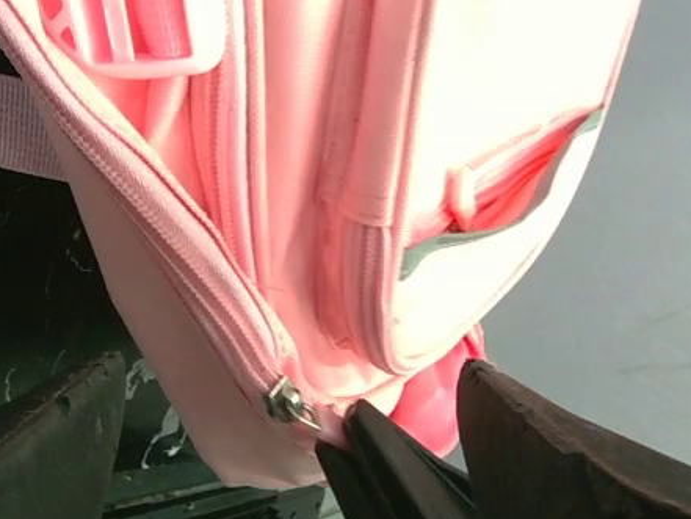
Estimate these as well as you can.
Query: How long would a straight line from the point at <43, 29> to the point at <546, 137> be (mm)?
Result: 198 millimeters
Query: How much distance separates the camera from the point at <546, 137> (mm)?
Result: 274 millimeters
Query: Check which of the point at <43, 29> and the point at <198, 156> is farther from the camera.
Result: the point at <198, 156>
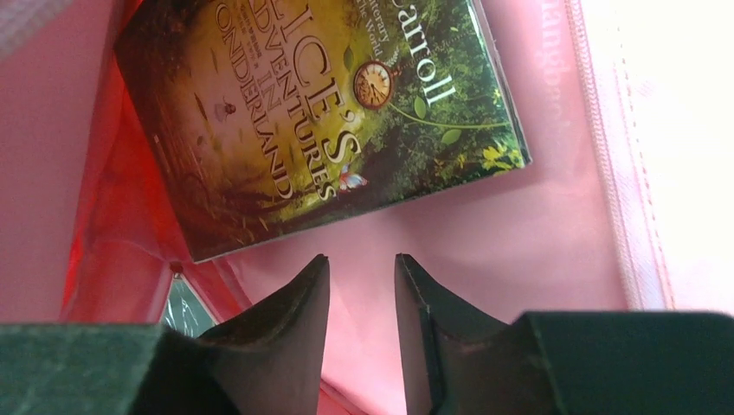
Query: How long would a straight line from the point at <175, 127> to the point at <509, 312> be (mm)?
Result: 185 millimeters
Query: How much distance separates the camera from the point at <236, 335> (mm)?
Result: 69 millimeters
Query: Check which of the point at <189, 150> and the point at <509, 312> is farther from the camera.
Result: the point at <189, 150>
